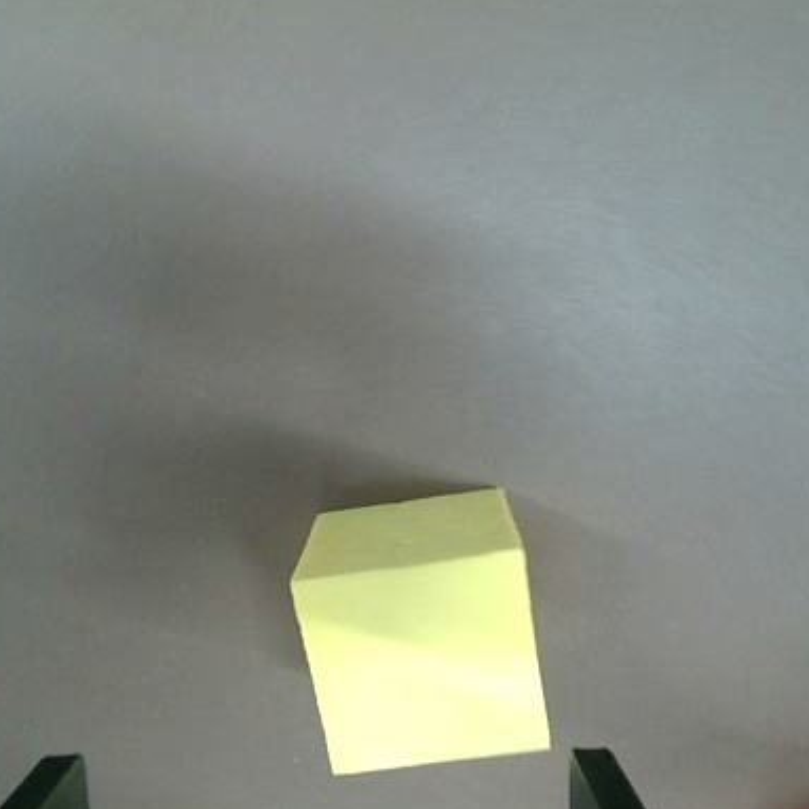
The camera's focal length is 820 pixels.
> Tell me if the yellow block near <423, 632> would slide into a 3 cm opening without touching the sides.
No.
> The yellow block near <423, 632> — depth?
21.7 cm.
